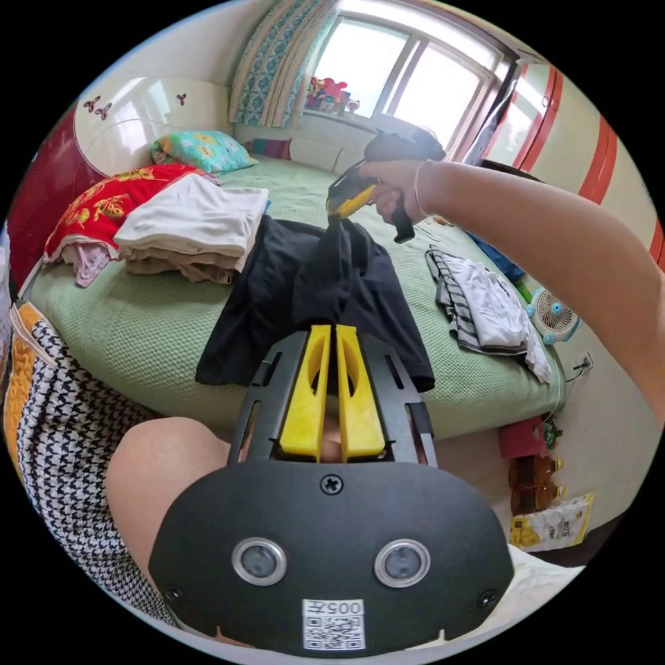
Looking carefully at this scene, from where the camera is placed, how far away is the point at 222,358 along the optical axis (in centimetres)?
25.0

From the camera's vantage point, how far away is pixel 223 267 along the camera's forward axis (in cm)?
29.0

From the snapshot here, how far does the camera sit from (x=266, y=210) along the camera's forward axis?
1.699 ft

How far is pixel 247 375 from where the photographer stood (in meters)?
0.25

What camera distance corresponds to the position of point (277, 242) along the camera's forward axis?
14.50 inches

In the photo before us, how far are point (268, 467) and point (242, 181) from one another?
1059mm

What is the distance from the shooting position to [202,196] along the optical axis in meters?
0.34

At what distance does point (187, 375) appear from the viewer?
231 mm

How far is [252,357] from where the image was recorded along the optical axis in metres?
0.26

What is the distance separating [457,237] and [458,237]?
0.65 inches

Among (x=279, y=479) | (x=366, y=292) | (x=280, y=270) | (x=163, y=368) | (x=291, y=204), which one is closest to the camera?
(x=279, y=479)

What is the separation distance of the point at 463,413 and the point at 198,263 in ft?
2.01

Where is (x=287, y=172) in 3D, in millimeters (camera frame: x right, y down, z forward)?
(-291, -996, 926)

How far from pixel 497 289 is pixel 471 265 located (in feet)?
0.44

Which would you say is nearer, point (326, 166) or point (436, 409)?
point (436, 409)

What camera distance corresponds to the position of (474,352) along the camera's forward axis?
412 mm

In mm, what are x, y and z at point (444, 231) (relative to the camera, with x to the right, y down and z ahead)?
(751, -713, 1104)

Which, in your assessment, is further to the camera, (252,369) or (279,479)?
(252,369)

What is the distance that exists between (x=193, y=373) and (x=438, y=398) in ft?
1.39

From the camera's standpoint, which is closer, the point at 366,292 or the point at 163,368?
the point at 163,368

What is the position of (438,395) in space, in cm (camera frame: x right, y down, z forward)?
(20.0, 11.6, 33.4)

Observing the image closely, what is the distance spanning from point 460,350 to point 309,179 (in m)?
1.18

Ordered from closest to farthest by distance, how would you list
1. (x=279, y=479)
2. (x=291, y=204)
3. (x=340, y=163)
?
(x=279, y=479) < (x=291, y=204) < (x=340, y=163)
